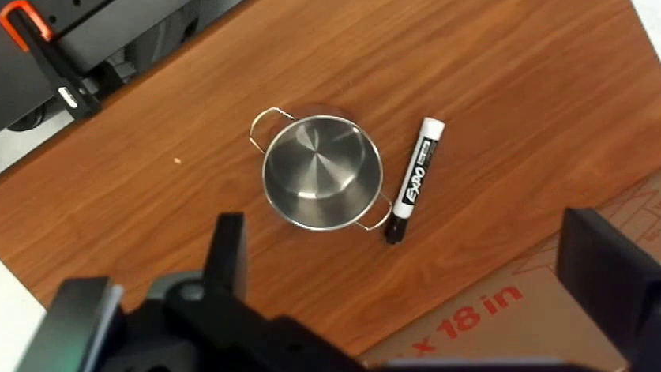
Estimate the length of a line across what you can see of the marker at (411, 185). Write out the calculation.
Actual size ≈ 12.3 cm
Endpoints: (391, 244), (435, 119)
Apparent size = √((435 − 391)² + (244 − 119)²) = 133 px
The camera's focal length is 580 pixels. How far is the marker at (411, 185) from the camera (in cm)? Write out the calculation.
Distance = focal length × actual size ÷ apparent size = 580 × 12.3 ÷ 133 = 53.6 cm
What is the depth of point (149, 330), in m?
0.111
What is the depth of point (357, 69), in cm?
50.2
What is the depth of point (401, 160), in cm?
52.8
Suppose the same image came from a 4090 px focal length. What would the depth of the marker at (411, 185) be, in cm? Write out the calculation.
Distance = focal length × actual size ÷ apparent size = 4090 × 12.3 ÷ 133 = 378.2 cm
